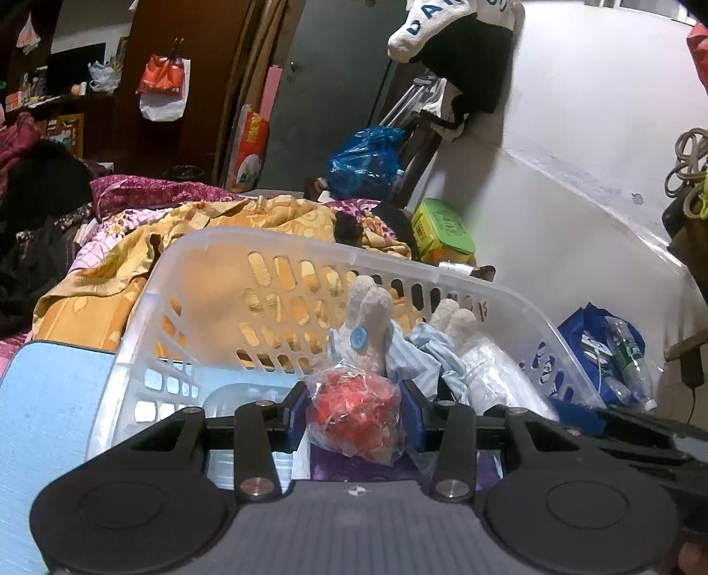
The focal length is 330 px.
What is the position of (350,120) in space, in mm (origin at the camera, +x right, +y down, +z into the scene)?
(-25, -1482, 2219)

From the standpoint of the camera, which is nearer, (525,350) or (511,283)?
(525,350)

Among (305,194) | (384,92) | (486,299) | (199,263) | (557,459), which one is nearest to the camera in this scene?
(557,459)

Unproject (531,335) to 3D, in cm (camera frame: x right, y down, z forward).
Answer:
(15.4, 1.8, 25.9)

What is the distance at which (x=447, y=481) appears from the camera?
0.062 m

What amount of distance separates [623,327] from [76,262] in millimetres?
1336

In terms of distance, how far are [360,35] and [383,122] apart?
3.151ft

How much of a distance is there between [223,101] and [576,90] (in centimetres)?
194.3

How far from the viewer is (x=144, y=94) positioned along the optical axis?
141.6cm

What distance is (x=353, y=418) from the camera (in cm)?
13.1

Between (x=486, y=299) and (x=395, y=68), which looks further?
(x=395, y=68)

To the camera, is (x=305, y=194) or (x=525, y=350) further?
(x=305, y=194)

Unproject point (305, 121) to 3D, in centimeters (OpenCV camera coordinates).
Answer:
(-35.5, -142.7, 213.0)

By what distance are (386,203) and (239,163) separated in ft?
4.879

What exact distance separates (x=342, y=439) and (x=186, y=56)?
2315 mm

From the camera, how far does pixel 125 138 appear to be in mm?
1589

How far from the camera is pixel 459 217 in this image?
1.176 meters

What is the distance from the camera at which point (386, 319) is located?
175 mm

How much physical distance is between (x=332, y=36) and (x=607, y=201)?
2.160m

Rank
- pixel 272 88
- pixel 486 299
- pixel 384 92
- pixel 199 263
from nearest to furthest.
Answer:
pixel 199 263, pixel 486 299, pixel 272 88, pixel 384 92

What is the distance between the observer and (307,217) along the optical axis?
3.325ft

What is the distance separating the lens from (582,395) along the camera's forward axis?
0.203 m

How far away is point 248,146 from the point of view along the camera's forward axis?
2.048 metres
